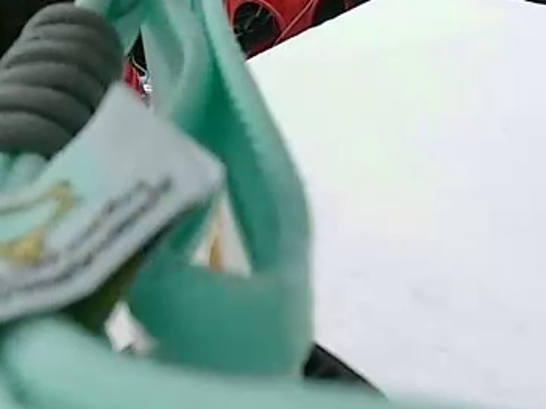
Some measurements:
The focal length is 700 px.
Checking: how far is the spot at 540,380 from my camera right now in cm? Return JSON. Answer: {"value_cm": 29.7}
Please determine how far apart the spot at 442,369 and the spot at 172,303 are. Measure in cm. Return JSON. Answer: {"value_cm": 19.8}
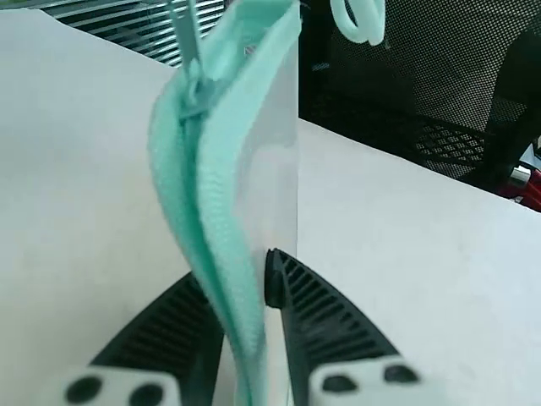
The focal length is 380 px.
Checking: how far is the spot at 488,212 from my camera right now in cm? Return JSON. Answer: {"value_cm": 39.2}
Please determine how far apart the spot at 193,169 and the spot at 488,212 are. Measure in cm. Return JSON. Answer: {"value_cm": 38.1}
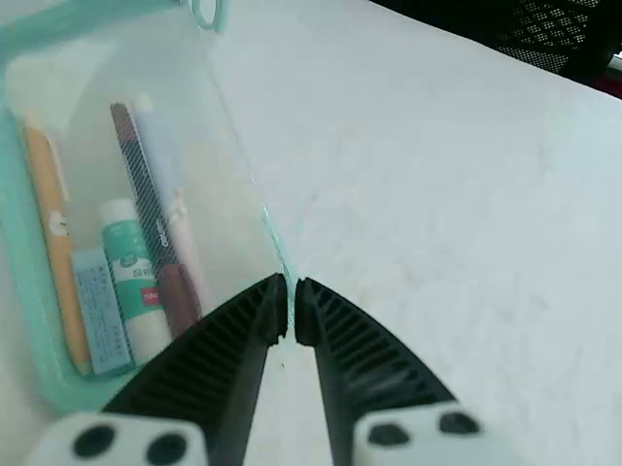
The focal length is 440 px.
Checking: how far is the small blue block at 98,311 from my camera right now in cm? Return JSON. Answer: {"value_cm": 21.1}
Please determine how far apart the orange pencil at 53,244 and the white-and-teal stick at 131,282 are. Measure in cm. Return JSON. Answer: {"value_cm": 4.9}
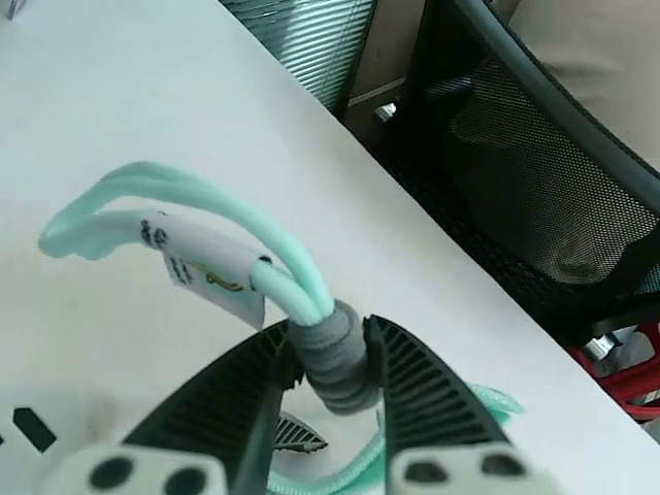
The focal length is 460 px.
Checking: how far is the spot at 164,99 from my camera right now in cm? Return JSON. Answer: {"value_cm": 46.2}
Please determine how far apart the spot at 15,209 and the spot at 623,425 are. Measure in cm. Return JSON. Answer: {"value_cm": 61.7}
